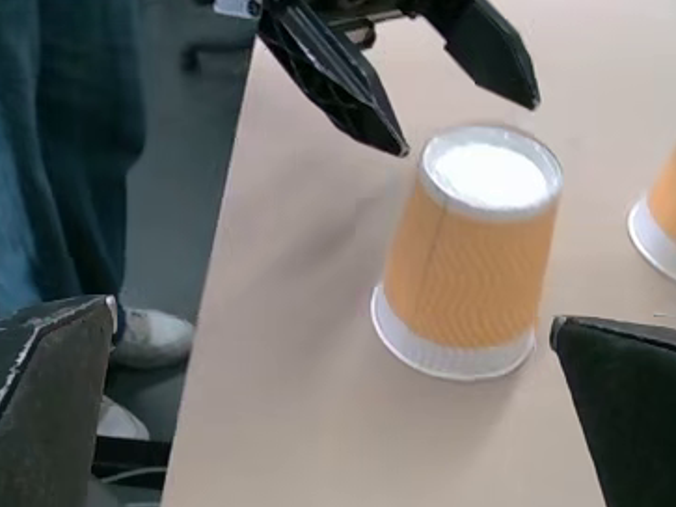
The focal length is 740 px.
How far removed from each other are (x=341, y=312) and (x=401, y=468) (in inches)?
3.18

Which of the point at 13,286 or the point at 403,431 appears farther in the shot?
the point at 13,286

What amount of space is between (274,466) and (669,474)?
21.4 cm

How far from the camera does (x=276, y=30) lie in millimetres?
277

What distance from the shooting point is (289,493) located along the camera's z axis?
0.269 meters

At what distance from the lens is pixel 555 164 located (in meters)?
0.281

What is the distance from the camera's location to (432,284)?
0.927 feet

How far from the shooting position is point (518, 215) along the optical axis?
0.866 feet

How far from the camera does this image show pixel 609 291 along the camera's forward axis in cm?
35.5

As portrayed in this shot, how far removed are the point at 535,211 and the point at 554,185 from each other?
0.046 feet

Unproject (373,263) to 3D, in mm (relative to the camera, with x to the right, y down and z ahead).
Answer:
(16, 5, 356)

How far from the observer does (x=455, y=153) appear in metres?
0.281

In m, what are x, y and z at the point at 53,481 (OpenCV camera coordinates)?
(-0.030, 0.024, 0.073)

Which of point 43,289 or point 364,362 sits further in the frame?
point 43,289

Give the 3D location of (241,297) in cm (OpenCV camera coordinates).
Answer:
(-4.5, 2.0, 33.5)

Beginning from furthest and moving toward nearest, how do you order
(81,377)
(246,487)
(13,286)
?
(13,286), (246,487), (81,377)

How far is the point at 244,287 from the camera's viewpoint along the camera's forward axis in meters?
0.339

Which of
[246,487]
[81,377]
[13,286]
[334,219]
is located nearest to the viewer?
[81,377]

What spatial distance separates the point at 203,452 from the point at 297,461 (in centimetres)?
3.6

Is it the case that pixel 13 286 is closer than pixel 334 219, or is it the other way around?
pixel 334 219

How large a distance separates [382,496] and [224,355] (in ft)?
0.296

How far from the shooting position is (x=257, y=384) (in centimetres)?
30.2

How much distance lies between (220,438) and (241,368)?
0.116 ft
